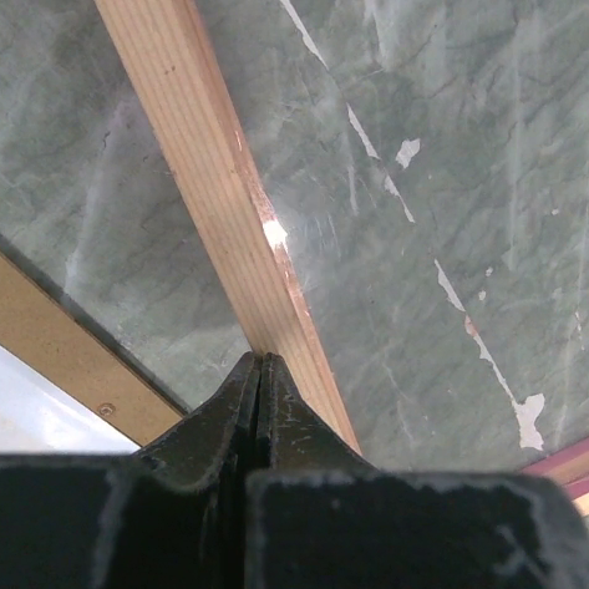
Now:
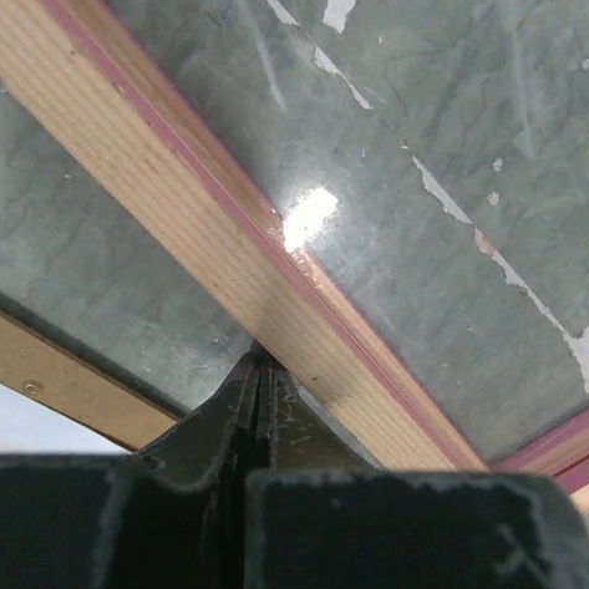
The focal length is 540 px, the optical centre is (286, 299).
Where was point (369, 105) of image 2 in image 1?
[413, 219]
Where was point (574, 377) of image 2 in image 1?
[514, 435]
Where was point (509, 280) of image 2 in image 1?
[482, 356]
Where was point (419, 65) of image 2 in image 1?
[451, 197]
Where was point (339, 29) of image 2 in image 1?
[405, 166]
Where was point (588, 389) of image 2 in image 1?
[522, 445]
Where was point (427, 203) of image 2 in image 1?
[438, 293]
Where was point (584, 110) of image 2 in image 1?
[549, 242]
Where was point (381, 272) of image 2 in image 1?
[396, 340]
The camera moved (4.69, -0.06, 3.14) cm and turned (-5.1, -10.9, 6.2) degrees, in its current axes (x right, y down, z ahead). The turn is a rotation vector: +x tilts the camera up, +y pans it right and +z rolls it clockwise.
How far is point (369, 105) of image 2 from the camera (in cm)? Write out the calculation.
In image 1: (413, 219)
Lens distortion: small
Corrected for the turn = (413, 219) rotated by (5.1, 10.9, -6.2) degrees = (518, 142)
Disparity in x = 518 - 369 = 149 px
Pixels from centre = 518 - 286 = 232 px
Depth = (focal length · move right - pixels from centre · move ahead) / disparity = (540 · 4.69 - 232 · 3.14) / 149 = (2532.6 - 728.48) / 149 = 1804.12 / 149 = 12.1 cm
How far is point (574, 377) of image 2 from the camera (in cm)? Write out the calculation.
In image 1: (514, 435)
Lens distortion: small
Corrected for the turn = (514, 435) rotated by (5.1, 10.9, -6.2) degrees = (654, 363)
Disparity in x = 654 - 574 = 80 px
Pixels from centre = 654 - 286 = 368 px
Depth = (focal length · move right - pixels from centre · move ahead) / disparity = (540 · 4.69 - 368 · 3.14) / 80 = (2532.6 - 1155.52) / 80 = 1377.08 / 80 = 17.2 cm
